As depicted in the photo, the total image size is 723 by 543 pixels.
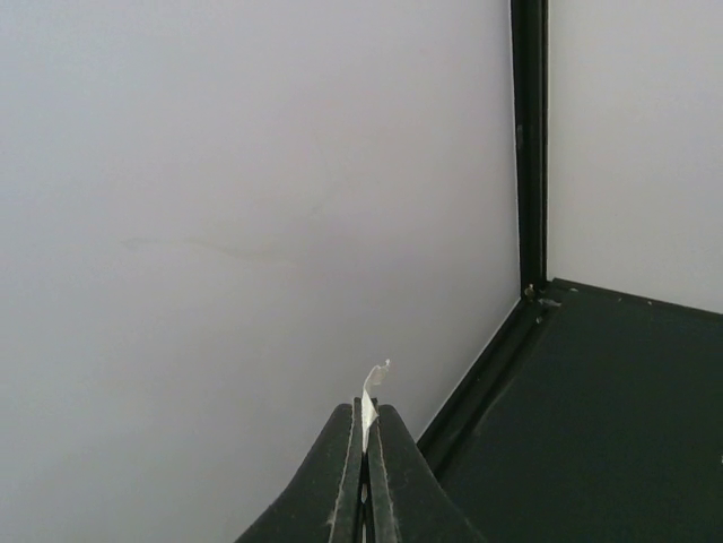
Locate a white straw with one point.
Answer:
(369, 394)

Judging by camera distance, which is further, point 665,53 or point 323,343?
point 665,53

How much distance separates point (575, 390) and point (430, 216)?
241 mm

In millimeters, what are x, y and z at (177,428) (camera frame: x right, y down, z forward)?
(-112, 93, 266)

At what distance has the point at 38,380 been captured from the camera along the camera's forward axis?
8.01 inches

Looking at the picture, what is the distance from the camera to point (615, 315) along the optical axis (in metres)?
0.541

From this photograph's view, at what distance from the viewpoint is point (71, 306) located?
207 mm

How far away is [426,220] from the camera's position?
0.424 metres

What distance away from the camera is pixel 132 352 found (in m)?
0.234

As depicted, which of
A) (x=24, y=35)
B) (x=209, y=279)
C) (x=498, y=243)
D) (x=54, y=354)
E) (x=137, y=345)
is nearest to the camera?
(x=24, y=35)

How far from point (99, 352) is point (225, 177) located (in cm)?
11.4

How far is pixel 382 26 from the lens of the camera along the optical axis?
32.4cm

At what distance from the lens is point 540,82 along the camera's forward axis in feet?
1.629

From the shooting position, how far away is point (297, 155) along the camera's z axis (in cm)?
29.0

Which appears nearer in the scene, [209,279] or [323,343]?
[209,279]

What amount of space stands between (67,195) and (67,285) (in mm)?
42

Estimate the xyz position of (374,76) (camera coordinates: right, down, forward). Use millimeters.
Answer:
(9, -147, 328)

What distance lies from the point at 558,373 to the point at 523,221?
0.214 m
